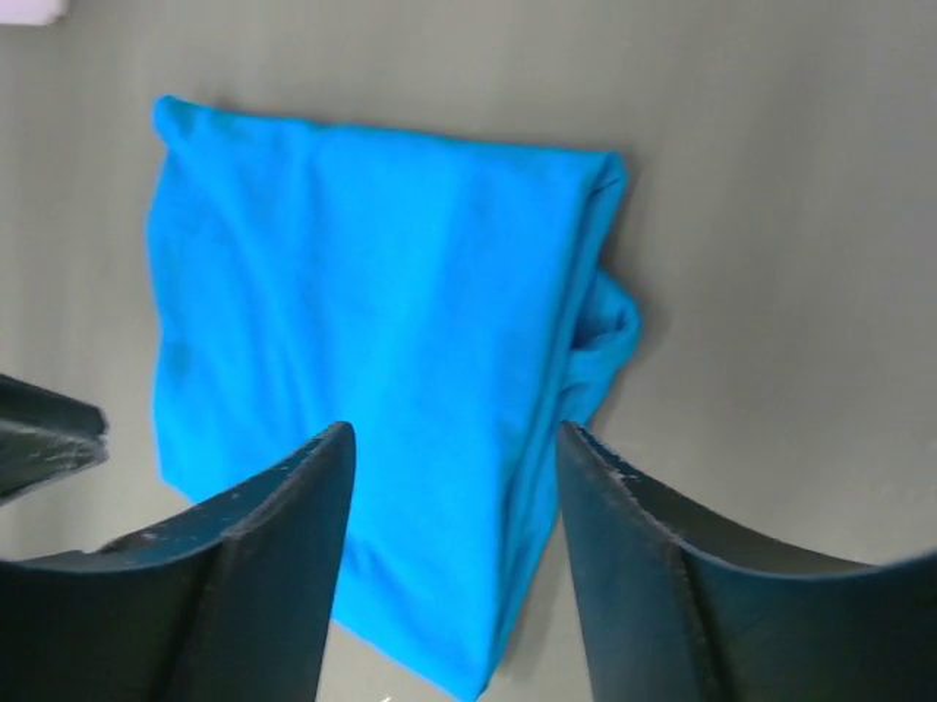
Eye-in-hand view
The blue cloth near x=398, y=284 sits 220 mm from the camera.
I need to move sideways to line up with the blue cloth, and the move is 23 mm to the left.
